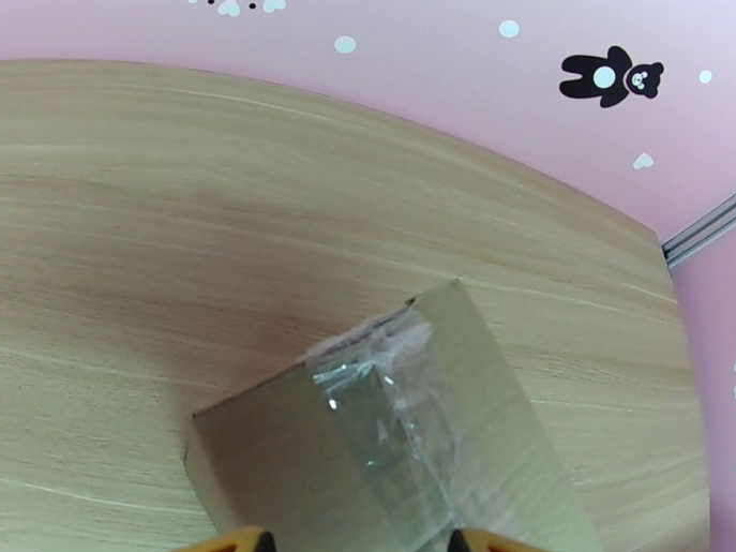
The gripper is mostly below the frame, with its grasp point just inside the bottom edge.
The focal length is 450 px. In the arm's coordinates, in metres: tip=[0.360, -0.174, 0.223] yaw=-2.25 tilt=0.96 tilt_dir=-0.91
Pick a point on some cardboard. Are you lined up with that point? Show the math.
Cardboard: pixel (364, 458)
Where the gripper would land if it went straight down: (308, 537)
Error right in the image ~ 0.019 m
Error up in the image ~ 0.029 m
Image right, in the arm's axes = (cos(yaw), sin(yaw)) = (cos(-2.25), sin(-2.25)) = (-0.628, -0.778)
Image up, in the arm's axes = (-sin(yaw), cos(yaw)) = (0.778, -0.628)
Move = error right * image right + error up * image up = 0.019 * (-0.628, -0.778) + 0.029 * (0.778, -0.628) = (0.011, -0.033) m
Goal = tip + move = (0.360, -0.174) + (0.011, -0.033) = (0.371, -0.207) m
Distance to move = sqrt(0.011**2 + (-0.033)**2) = 0.035 m
Lined up (within 0.02 m)? 0.035 >= 0.02, so no
